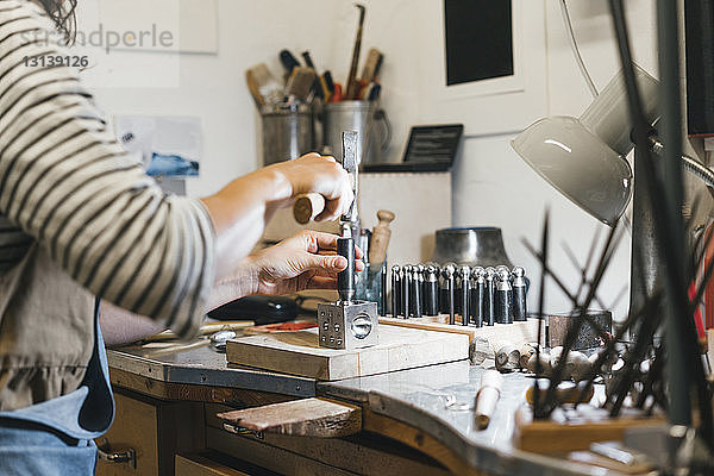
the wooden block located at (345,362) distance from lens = 1.3 metres.
